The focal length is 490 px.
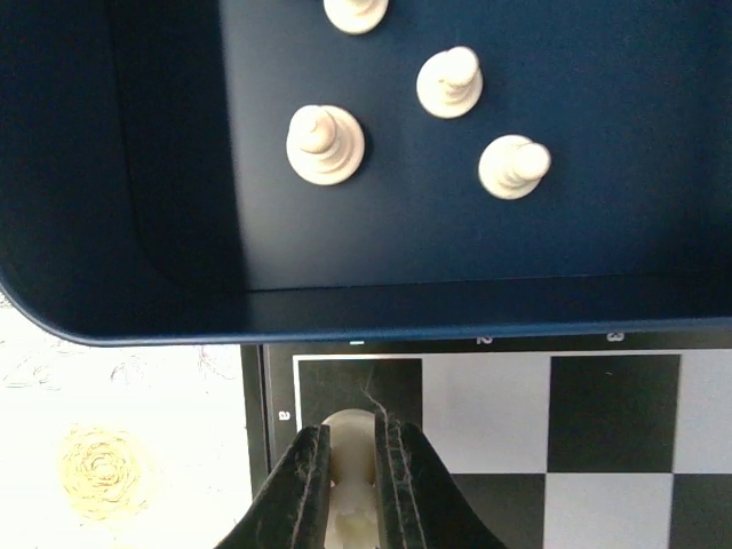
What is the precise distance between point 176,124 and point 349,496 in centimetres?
10.4

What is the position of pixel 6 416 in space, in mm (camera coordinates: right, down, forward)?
(-114, 45, 149)

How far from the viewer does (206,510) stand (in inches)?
5.97

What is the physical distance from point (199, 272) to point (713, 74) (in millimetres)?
142

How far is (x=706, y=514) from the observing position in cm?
12.7

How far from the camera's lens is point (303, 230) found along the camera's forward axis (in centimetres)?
13.4

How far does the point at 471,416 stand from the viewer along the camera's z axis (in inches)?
4.95

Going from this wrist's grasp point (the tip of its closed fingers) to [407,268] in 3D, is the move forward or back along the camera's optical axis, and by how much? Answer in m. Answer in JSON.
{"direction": "forward", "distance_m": 0.039}

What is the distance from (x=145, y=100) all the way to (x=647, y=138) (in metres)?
0.13

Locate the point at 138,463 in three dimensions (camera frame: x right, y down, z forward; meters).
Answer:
(-0.071, 0.059, 0.150)

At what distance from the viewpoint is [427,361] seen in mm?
124

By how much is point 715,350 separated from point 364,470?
0.305 ft

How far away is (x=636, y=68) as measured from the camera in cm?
12.5

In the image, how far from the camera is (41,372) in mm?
147

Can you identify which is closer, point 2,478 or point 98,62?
point 98,62

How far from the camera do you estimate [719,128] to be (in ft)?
0.41

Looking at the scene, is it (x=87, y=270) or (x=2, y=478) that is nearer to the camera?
(x=87, y=270)

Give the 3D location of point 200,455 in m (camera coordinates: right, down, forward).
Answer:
(-0.051, 0.056, 0.149)

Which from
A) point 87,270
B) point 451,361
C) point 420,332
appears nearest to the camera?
point 420,332

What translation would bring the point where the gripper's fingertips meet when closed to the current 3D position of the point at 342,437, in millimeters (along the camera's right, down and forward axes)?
(-4, -3, 1)

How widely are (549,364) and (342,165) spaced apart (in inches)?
2.82

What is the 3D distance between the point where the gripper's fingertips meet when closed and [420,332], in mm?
31

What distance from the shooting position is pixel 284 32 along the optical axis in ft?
0.41

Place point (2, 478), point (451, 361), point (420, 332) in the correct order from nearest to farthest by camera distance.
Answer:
point (420, 332) < point (451, 361) < point (2, 478)

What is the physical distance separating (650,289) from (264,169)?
3.83 inches

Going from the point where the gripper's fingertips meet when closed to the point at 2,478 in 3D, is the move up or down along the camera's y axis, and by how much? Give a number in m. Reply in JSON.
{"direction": "down", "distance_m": 0.031}

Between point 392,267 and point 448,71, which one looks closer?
point 448,71
